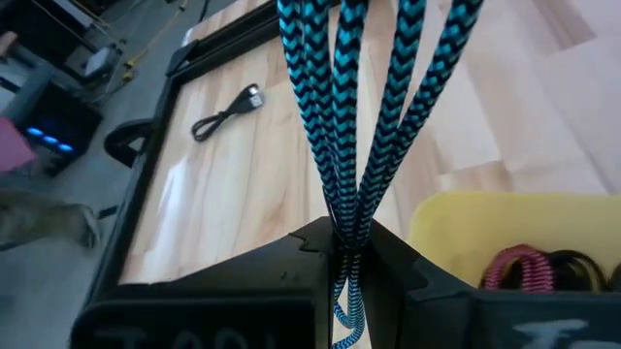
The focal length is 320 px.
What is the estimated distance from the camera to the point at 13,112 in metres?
2.66

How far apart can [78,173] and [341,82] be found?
3.41m

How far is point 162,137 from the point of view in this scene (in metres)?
0.47

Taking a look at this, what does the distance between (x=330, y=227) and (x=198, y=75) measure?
50.1 centimetres

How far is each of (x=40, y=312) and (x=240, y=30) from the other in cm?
241.0

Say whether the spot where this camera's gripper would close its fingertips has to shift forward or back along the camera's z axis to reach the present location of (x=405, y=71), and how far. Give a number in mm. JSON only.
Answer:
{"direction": "back", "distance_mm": 46}

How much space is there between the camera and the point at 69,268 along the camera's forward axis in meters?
2.05

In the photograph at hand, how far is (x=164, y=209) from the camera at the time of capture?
385 millimetres

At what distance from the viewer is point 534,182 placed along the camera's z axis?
0.20 meters

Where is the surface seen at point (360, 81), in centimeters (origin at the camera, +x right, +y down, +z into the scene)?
(4.9, -10.0, 32.9)

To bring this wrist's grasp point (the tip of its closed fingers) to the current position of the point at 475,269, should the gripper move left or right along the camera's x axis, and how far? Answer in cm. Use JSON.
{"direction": "right", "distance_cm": 9.1}

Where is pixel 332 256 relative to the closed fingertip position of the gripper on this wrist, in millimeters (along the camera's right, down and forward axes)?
(-6, 0, -33)

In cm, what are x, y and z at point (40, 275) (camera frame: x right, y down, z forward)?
(-191.9, 69.0, 218.3)

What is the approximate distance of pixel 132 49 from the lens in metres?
3.64

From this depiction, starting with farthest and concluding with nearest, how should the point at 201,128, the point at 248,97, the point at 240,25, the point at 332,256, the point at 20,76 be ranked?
1. the point at 20,76
2. the point at 240,25
3. the point at 201,128
4. the point at 248,97
5. the point at 332,256

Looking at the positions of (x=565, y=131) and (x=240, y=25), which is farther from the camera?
(x=240, y=25)

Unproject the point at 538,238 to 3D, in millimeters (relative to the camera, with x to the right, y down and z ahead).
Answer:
(134, 37, 186)

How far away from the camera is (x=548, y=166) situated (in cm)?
20.4

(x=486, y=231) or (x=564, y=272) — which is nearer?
(x=564, y=272)

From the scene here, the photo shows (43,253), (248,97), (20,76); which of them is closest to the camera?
(248,97)

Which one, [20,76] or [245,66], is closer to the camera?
[245,66]

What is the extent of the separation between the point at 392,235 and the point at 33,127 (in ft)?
11.29

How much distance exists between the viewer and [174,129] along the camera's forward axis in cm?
47.3

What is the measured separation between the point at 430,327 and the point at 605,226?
0.640ft

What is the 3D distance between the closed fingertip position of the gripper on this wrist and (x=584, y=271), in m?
0.14

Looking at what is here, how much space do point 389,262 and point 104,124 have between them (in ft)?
11.64

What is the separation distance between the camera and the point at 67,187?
270.8 centimetres
